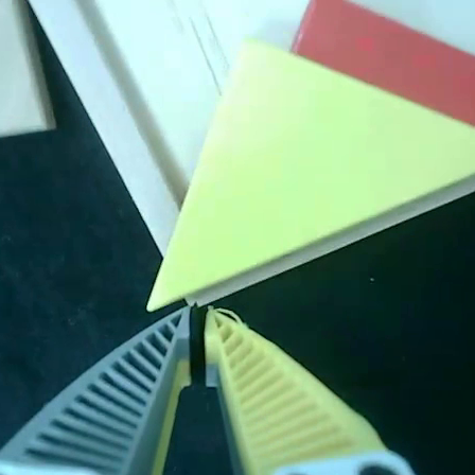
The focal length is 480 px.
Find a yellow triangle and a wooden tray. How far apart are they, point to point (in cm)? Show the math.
Yellow triangle: pixel (317, 180), depth ≈ 11.4 cm
Wooden tray: pixel (121, 139), depth ≈ 12.0 cm
Offset across the image ≈ 4.9 cm
Depth offset = 12.0 - 11.4 = 0.6 cm
Total distance = sqrt(offset across the image^2 + depth offset^2) = sqrt(4.9^2 + 0.6^2) = 4.9 cm
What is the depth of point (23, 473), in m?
0.071
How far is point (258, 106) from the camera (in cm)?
11.0
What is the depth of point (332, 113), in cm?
11.0
